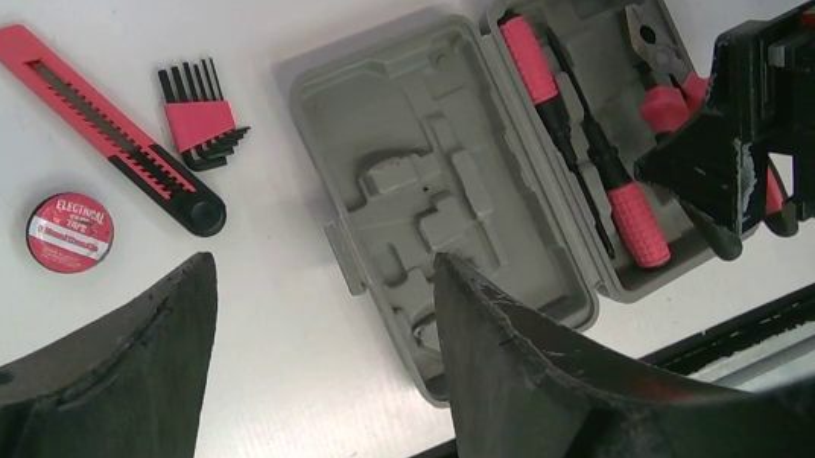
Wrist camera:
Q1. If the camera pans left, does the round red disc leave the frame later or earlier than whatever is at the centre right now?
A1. later

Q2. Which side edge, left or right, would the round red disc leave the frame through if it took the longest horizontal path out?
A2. right

